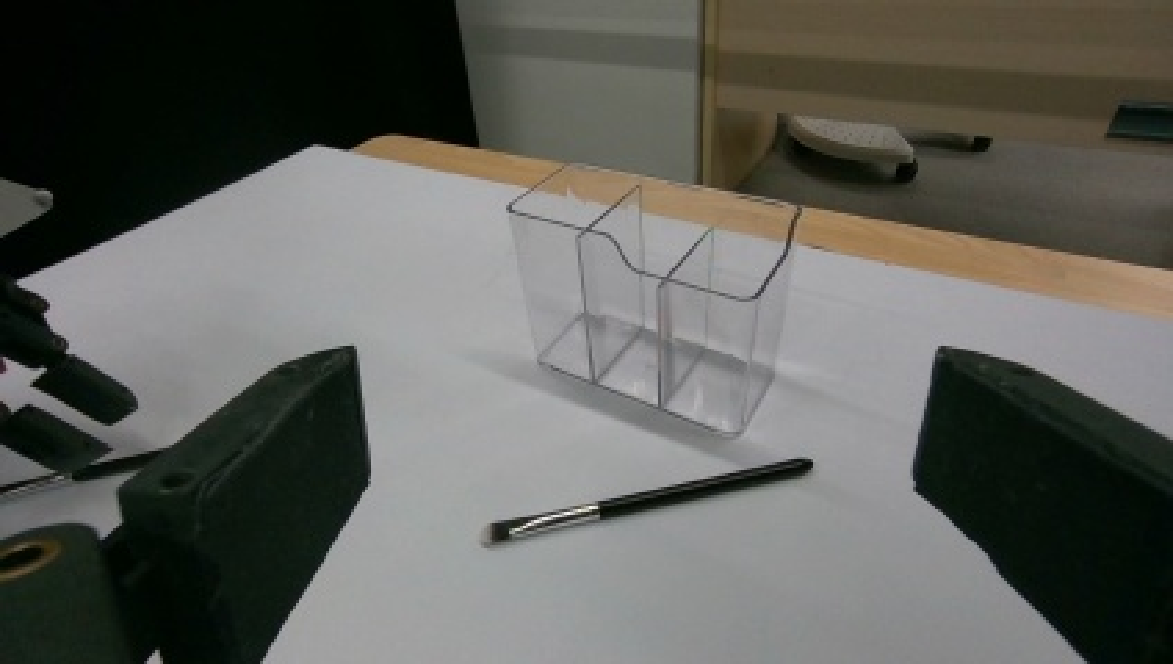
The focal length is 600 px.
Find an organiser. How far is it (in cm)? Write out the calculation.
Position in the image: (654, 341)
Edges: (621, 394), (662, 182)
Span in pixels = sqrt((662 - 621)^2 + (394 - 182)^2) = 216 px
Actual span ≈ 11.2 cm
Depth = focal length * actual span / span in pixels = 600 * 11.2 / 216 = 31.1 cm
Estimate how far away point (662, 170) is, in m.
1.633
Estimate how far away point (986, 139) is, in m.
1.903
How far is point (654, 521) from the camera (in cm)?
26.6
